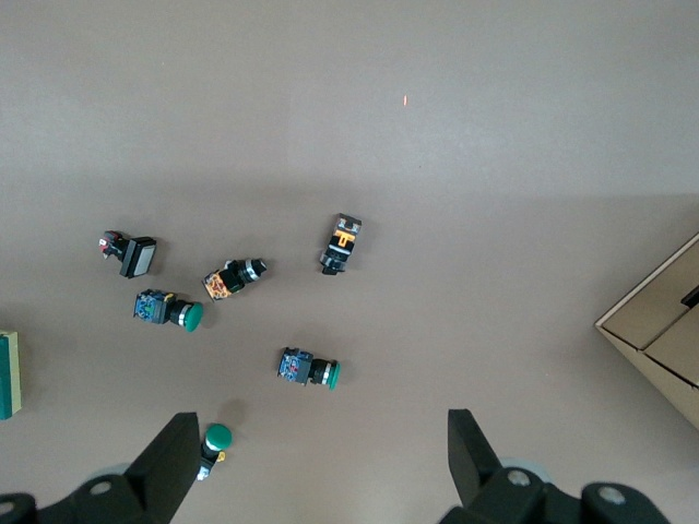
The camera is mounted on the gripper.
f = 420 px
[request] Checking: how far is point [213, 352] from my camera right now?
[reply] The depth is 58.0 centimetres.
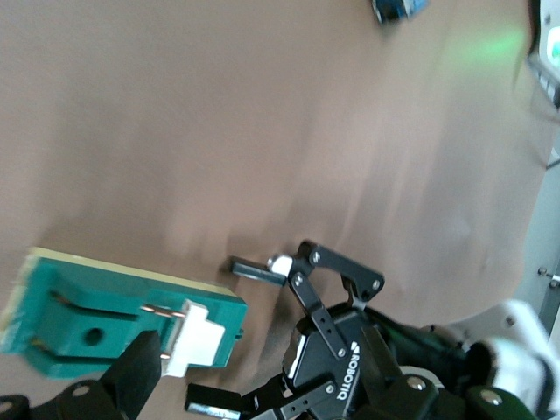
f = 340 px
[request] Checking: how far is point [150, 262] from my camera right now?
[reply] The depth is 20.7 centimetres.
